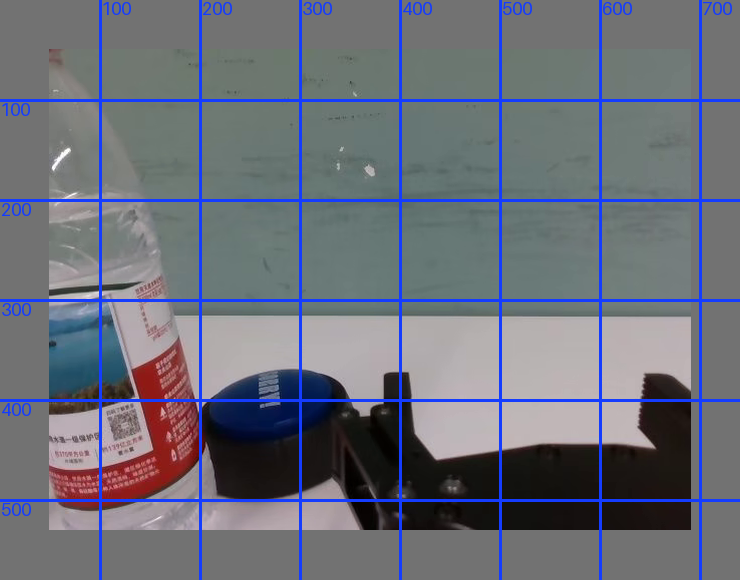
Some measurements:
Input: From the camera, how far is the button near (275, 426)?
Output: About 29.2 cm
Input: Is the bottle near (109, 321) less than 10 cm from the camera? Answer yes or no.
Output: No
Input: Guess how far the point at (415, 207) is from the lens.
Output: About 48.6 cm
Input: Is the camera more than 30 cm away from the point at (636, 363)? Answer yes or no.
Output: Yes
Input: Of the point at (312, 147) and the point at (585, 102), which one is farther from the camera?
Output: The point at (312, 147)
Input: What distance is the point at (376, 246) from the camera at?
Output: About 50.7 cm
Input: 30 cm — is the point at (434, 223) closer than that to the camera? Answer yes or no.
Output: No
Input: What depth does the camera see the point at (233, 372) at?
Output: About 44.7 cm
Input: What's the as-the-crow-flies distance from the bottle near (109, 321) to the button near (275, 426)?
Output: About 10.0 cm
